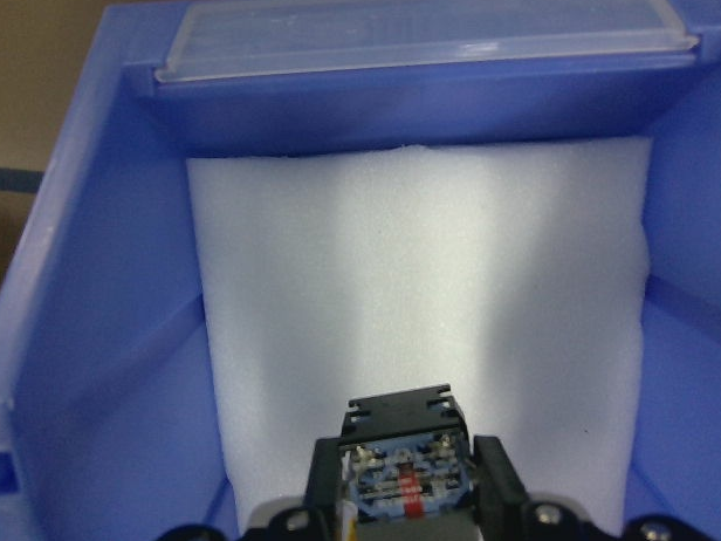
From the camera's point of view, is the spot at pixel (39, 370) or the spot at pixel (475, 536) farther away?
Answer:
the spot at pixel (475, 536)
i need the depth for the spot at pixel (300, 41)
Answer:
0.163 m
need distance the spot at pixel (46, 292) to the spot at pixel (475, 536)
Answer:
0.122 m
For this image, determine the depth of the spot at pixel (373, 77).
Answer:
0.161 m
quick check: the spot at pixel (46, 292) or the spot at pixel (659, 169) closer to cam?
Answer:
the spot at pixel (46, 292)
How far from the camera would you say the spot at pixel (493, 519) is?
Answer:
0.131 m
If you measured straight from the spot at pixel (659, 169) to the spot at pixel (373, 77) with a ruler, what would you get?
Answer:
0.109 m
